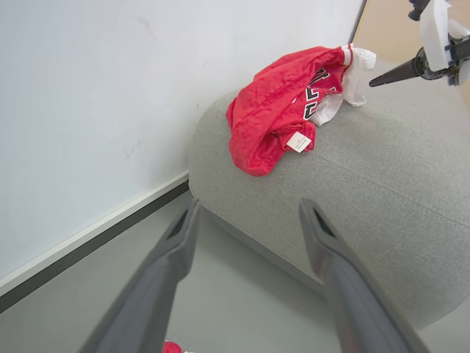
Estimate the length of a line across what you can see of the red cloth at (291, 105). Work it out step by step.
Actual size ≈ 20.5 cm
Edge pixels: (230, 139), (341, 79)
Size in pixels = √((341 − 230)² + (139 − 79)²) = 126 px
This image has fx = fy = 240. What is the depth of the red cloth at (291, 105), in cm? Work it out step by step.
Depth = focal length × actual size ÷ size in pixels = 240 × 20.5 ÷ 126 = 39.0 cm
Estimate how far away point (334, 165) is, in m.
0.370
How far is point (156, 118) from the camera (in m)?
0.529
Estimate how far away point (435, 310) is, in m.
0.350
